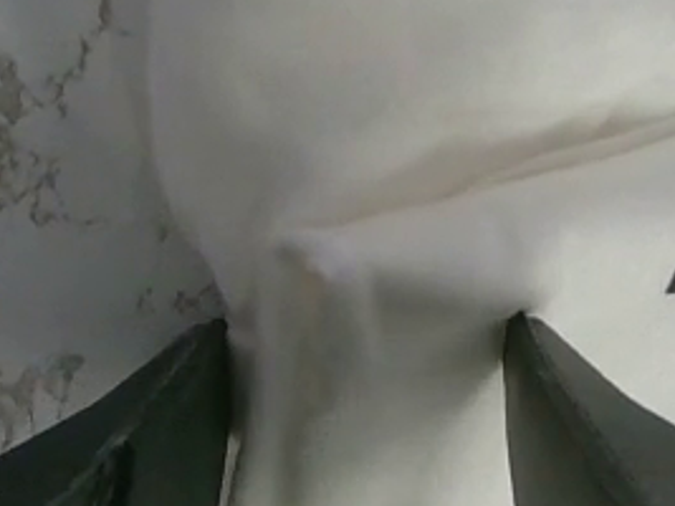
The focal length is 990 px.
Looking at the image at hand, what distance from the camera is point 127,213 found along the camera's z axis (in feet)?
0.45

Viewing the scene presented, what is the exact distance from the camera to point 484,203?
0.476 ft

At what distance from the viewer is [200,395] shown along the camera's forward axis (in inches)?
4.90

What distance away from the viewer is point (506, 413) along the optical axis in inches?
5.81

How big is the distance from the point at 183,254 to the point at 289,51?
0.03 meters

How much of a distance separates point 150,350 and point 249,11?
0.173 ft

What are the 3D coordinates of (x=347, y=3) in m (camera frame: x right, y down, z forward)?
(0.001, -0.033, 0.131)

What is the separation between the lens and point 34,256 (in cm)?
13.1

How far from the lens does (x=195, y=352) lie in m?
0.13

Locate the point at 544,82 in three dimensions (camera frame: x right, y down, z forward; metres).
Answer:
(0.032, -0.026, 0.149)

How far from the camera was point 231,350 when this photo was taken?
14.6 centimetres

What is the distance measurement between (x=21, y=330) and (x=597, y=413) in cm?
7.7

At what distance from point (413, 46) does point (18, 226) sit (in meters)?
0.06

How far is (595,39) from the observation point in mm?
150

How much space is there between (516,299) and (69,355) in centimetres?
6.5

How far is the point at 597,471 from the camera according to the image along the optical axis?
3.47 inches

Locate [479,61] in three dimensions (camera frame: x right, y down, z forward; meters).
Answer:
(0.021, -0.028, 0.142)

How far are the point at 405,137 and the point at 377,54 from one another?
0.042 ft
